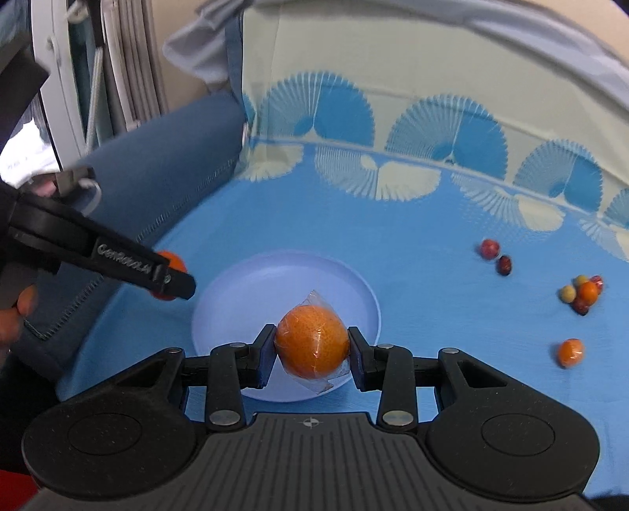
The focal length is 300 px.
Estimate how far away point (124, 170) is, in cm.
35.1
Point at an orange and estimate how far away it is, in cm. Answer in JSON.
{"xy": [311, 337], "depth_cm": 11.8}
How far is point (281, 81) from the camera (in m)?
0.558
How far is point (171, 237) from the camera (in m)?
0.418
